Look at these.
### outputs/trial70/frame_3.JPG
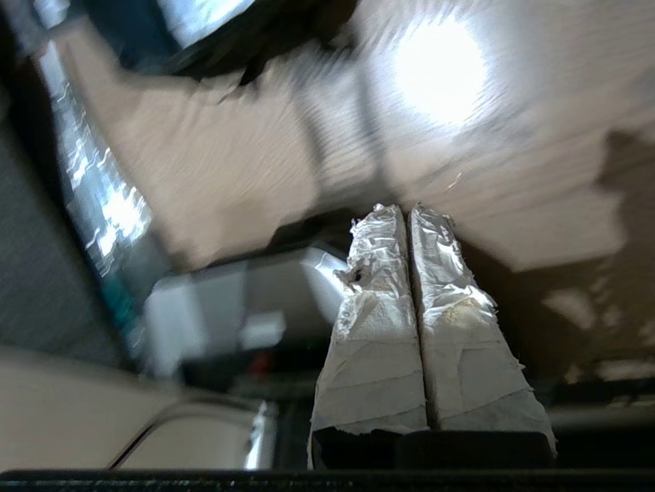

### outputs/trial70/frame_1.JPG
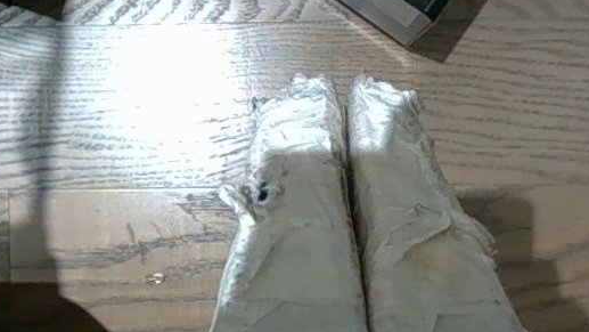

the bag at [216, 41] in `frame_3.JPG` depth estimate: 52 cm
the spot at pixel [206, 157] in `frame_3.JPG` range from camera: 77 cm
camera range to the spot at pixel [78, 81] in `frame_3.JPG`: 83 cm
